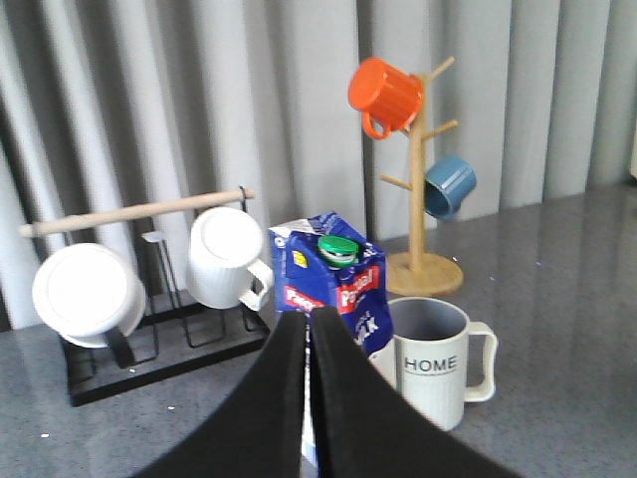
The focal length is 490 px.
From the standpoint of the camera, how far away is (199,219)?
19.89 inches

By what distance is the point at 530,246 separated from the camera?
78.9cm

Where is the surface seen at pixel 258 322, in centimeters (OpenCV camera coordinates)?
(-7.5, 12.9, 60.1)

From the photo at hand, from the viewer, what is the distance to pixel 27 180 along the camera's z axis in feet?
1.945

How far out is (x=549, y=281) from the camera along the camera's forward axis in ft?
2.223

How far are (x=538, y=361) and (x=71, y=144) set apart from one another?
0.603m

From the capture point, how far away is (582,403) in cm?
45.8

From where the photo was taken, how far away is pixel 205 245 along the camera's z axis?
0.491 metres

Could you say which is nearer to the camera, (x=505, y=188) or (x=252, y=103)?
(x=252, y=103)

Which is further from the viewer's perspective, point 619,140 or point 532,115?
point 619,140

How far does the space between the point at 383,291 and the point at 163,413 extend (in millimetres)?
259

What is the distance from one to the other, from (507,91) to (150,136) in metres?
0.613

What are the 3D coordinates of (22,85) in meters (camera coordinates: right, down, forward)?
(-0.341, -0.151, 0.565)

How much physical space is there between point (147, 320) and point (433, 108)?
1.822ft

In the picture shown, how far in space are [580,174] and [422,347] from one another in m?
0.770

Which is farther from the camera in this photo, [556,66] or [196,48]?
[556,66]

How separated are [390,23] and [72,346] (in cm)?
63.0

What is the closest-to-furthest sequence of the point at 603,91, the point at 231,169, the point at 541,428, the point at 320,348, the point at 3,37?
the point at 320,348 < the point at 541,428 < the point at 3,37 < the point at 231,169 < the point at 603,91

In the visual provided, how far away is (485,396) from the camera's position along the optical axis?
45.9cm

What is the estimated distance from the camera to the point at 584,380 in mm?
486

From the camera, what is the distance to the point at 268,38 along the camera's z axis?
0.702 metres

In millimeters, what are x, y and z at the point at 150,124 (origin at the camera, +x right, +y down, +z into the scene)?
(-218, -119, 635)

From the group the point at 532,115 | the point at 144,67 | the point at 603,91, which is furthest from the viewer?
the point at 603,91
